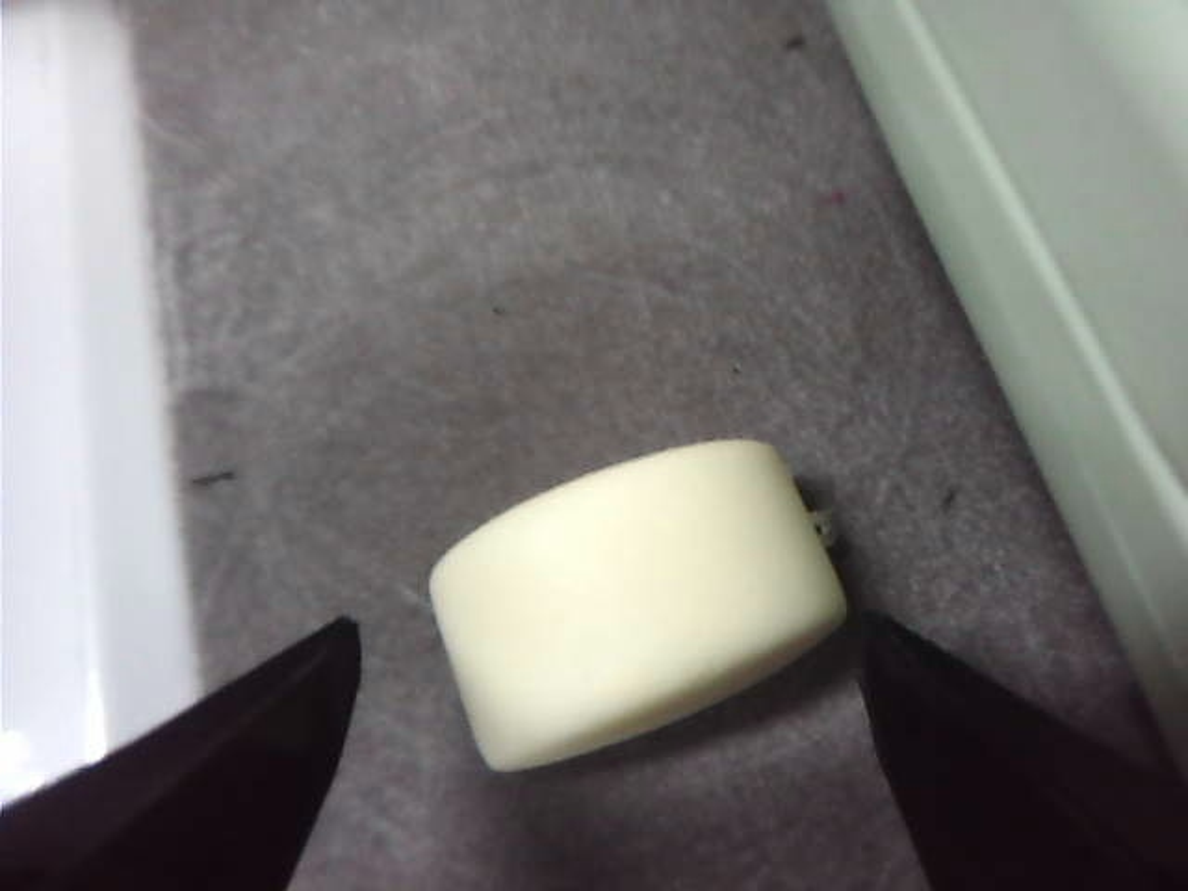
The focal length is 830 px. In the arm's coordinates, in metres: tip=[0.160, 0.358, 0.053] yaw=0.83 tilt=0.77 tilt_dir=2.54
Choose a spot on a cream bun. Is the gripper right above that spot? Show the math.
Cream bun: pixel (643, 604)
Where the gripper would land: (615, 643)
Gap right in the picture ≈ 0.005 m
Gap up in the picture ≈ 0.005 m
Picture right, in the arm's axes = (cos(yaw), sin(yaw)) = (cos(0.83), sin(0.83)) = (0.675, 0.738)
Picture up, in the arm's axes = (-sin(yaw), cos(yaw)) = (-0.738, 0.675)
Move = gap right × picture right + gap up × picture up = 0.005 × (0.675, 0.738) + 0.005 × (-0.738, 0.675) = (0.000, 0.007) m
New position = tip + move = (0.160, 0.358) + (0.000, 0.007) = (0.160, 0.365) m
Distance to move = √(0.000² + 0.007²) = 0.007 m
Lined up (within 0.02 m)? 0.007 < 0.02, so yes
